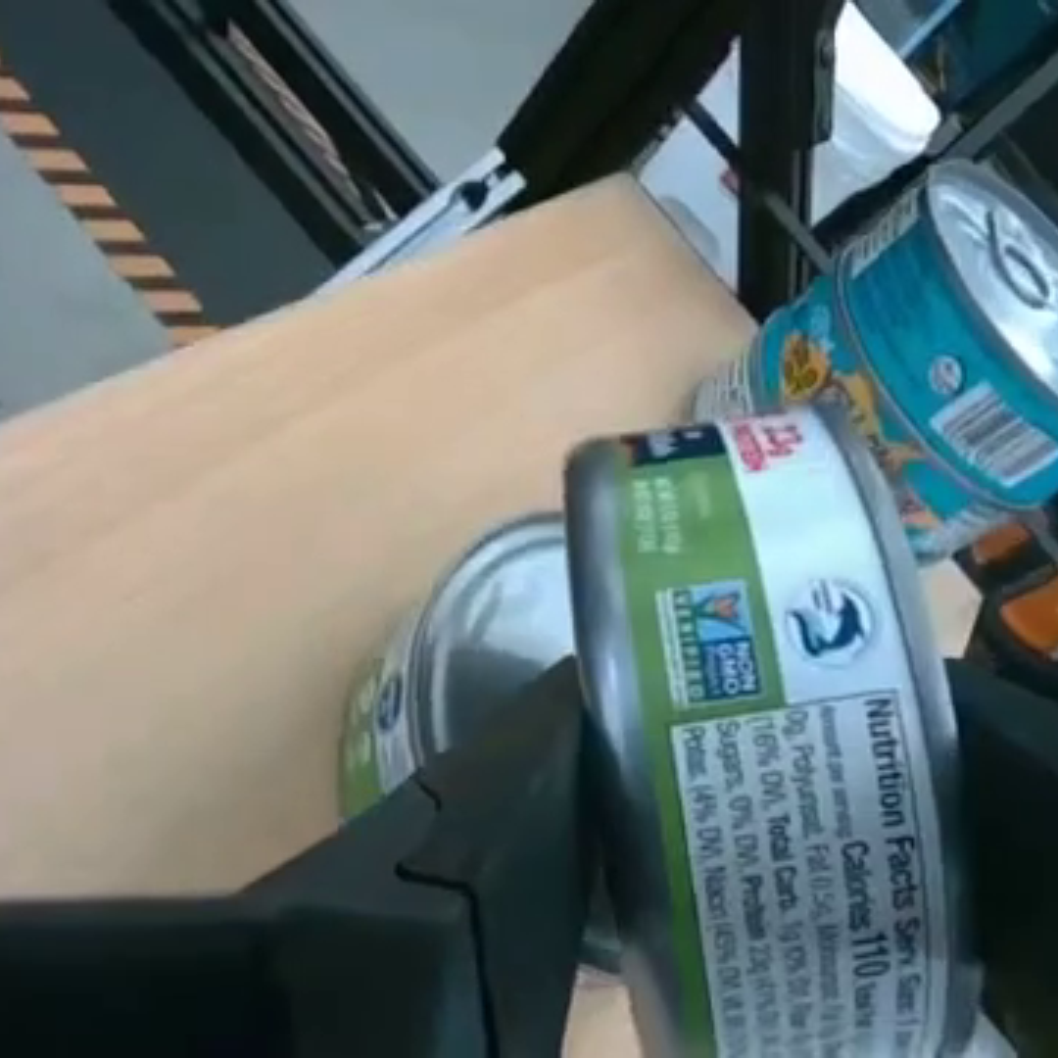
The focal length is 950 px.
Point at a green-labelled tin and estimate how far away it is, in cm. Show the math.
Position in the image: (774, 692)
Endpoints: (606, 769), (953, 722)
Apparent size = √((953 − 606)² + (769 − 722)²) = 350 px
Actual size ≈ 3.2 cm
Distance from the camera = focal length × actual size / apparent size = 950 × 3.2 / 350 = 8.7 cm
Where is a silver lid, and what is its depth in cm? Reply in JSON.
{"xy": [439, 715], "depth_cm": 14.0}
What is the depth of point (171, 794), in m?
0.14
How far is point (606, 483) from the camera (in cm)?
9.8
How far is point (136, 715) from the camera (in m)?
0.15
